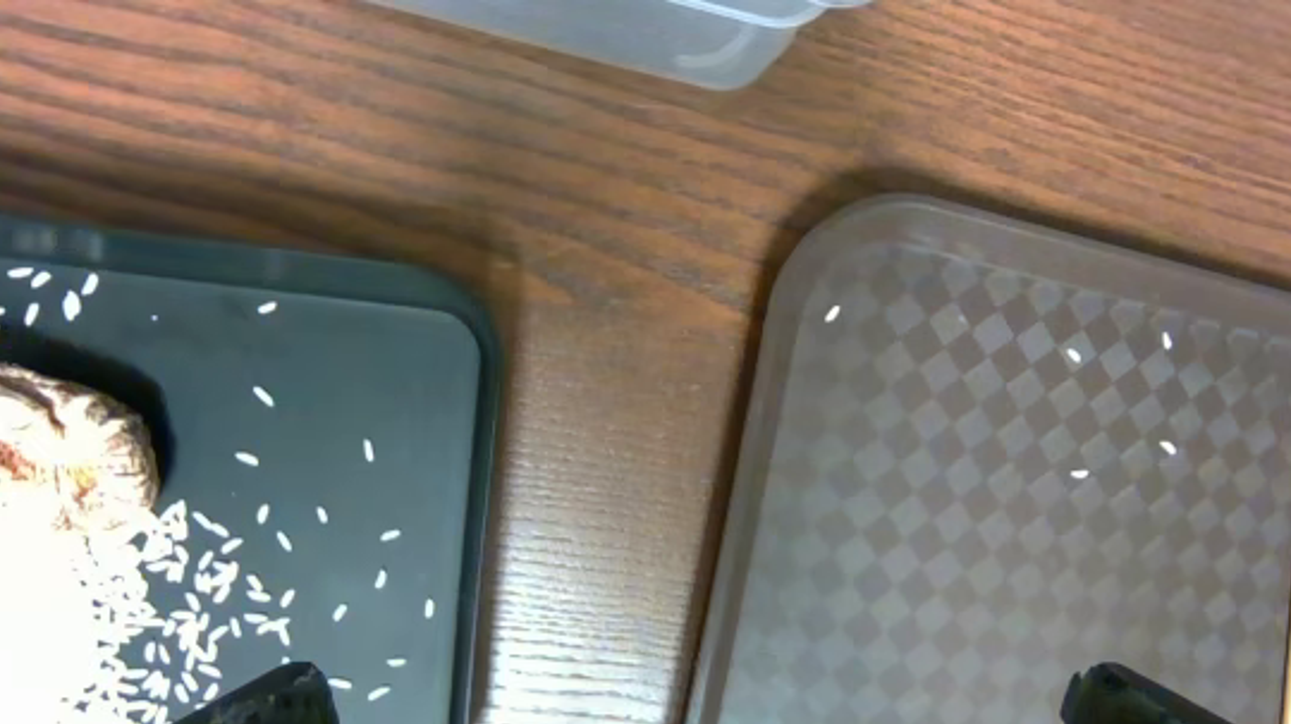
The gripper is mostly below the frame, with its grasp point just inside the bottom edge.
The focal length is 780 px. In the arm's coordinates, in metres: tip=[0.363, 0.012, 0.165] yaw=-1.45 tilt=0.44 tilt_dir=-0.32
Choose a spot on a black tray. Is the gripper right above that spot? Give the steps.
Black tray: at (426, 359)
Spot straight below the gripper: (603, 498)
Error right in the picture: about -0.058 m
Error up in the picture: about 0.046 m
Picture right, in the arm's axes = (cos(yaw), sin(yaw)) = (cos(-1.45), sin(-1.45)) = (0.121, -0.993)
Picture up, in the arm's axes = (-sin(yaw), cos(yaw)) = (0.993, 0.121)
Move = error right * picture right + error up * picture up = -0.058 * (0.121, -0.993) + 0.046 * (0.993, 0.121) = (0.039, 0.063) m
New position = tip + move = (0.363, 0.012) + (0.039, 0.063) = (0.402, 0.075) m
Length of the move = sqrt(0.039^2 + 0.063^2) = 0.074 m
Lined up (within 0.02 m)? 0.074 >= 0.02, so no
